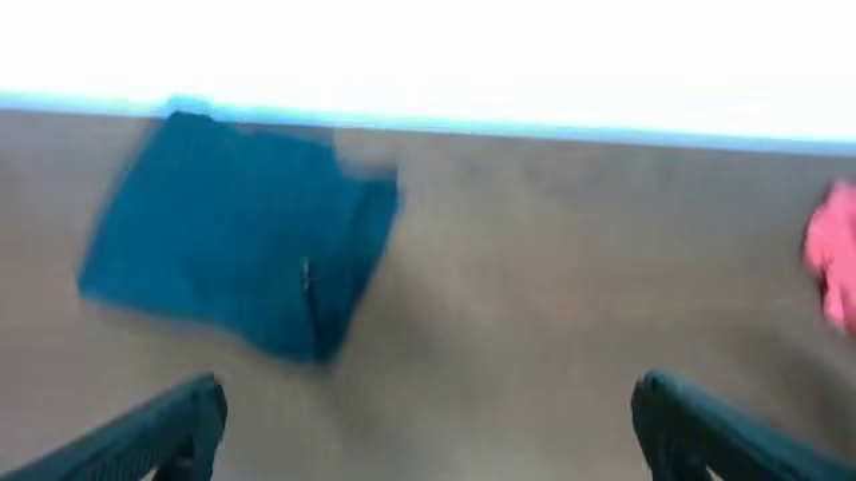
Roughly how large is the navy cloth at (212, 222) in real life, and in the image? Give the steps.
Physical size ~ 27.2 cm
Edges: (117, 193), (371, 272)
Size in pixels = sqrt((371 - 117)**2 + (272 - 193)**2) = 266 px
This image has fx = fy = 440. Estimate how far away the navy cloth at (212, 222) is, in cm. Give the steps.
Distance from the camera = focal length * physical size / size in pixels = 440 * 27.2 / 266 = 45.0 cm
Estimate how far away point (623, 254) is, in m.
0.585
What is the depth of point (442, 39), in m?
0.573
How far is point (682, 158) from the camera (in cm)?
73.9
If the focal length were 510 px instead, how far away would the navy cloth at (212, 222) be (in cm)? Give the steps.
Distance from the camera = focal length * physical size / size in pixels = 510 * 27.2 / 266 = 52.2 cm
